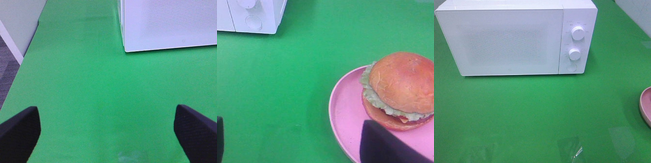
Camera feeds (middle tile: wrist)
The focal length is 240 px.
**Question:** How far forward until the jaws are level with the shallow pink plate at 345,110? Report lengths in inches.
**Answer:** ~8.9 inches

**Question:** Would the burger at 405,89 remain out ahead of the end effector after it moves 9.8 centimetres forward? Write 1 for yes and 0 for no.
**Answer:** 1

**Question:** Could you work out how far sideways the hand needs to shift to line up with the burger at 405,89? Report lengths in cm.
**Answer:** right: 13.6 centimetres

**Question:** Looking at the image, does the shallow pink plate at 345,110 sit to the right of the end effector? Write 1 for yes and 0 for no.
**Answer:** 1

